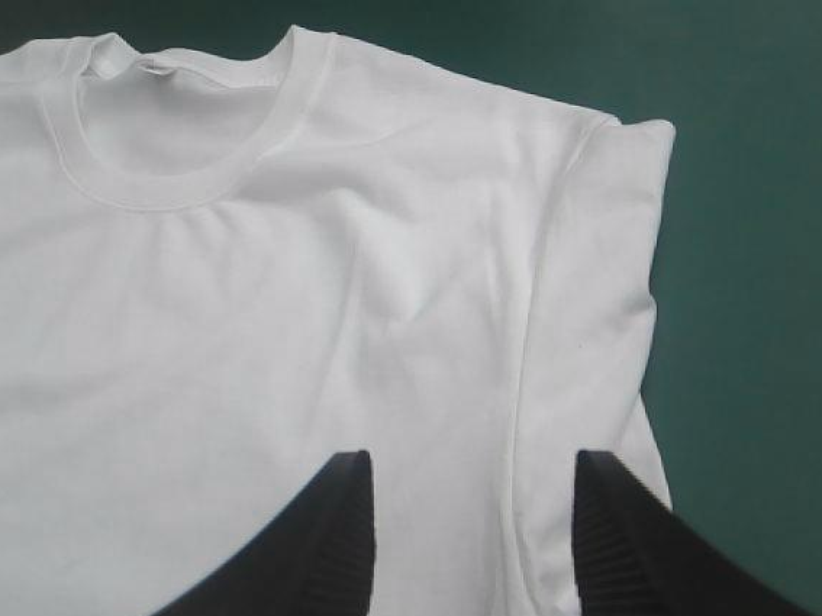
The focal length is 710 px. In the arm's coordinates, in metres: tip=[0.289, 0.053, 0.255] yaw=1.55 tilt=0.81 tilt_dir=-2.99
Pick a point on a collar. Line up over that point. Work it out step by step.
Collar: pixel (186, 183)
Where the gripper would land: (533, 581)
Offset right in the picture ≈ -0.183 m
Offset up in the picture ≈ 0.205 m
Picture right, in the arm's axes = (cos(yaw), sin(yaw)) = (cos(1.55), sin(1.55)) = (0.021, 1.000)
Picture up, in the arm's axes = (-sin(yaw), cos(yaw)) = (-1.000, 0.021)
Move = offset right · picture right + offset up · picture up = -0.183 · (0.021, 1.000) + 0.205 · (-1.000, 0.021) = (-0.209, -0.179) m
New position = tip + move = (0.289, 0.053) + (-0.209, -0.179) = (0.080, -0.126) m
Distance to move = √((-0.209)² + (-0.179)²) = 0.275 m
Lined up before moving (within 0.02 m)? 0.275 ≥ 0.02, so no
